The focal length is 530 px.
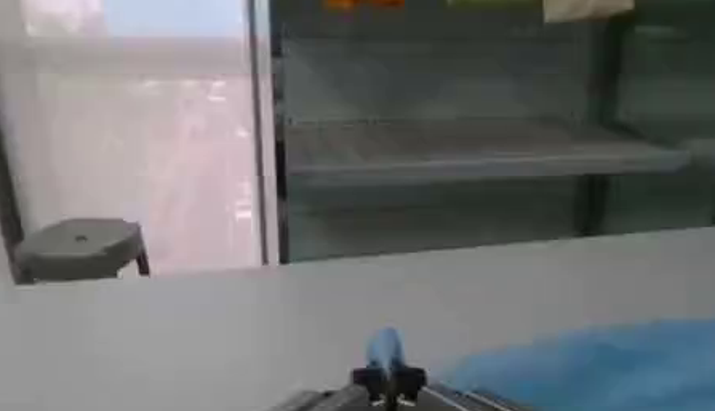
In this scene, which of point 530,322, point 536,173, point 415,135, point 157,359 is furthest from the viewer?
point 415,135

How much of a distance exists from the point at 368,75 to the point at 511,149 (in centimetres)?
40.8

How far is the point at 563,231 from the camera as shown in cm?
154.5

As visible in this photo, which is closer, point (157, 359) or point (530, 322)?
point (157, 359)

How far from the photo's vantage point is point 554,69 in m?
1.431

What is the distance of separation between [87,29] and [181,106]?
0.286 metres

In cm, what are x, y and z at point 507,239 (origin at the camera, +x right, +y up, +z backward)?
(43.1, -9.8, -151.3)

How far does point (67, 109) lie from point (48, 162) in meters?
0.157

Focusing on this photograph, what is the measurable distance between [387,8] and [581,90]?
0.588 m

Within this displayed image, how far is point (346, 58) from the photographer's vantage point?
1304mm

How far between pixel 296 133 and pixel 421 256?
82.2 centimetres

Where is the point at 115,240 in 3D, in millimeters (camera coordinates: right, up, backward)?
(-584, -86, -1269)

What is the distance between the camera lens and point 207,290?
1.355 ft

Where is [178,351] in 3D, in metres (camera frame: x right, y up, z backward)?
(-0.116, -0.094, -0.334)

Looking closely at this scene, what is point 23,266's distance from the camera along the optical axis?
3.873 feet

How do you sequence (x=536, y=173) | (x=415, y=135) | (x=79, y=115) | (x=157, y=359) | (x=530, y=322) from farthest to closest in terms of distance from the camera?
(x=79, y=115) → (x=415, y=135) → (x=536, y=173) → (x=530, y=322) → (x=157, y=359)

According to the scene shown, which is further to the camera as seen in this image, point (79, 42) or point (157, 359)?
point (79, 42)

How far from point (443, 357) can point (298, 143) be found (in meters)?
0.891

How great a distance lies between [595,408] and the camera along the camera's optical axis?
0.280 meters

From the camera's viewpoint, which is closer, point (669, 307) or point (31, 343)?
point (31, 343)

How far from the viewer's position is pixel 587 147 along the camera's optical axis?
46.59 inches

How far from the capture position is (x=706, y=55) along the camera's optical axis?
57.92 inches

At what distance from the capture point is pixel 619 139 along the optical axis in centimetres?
128.4
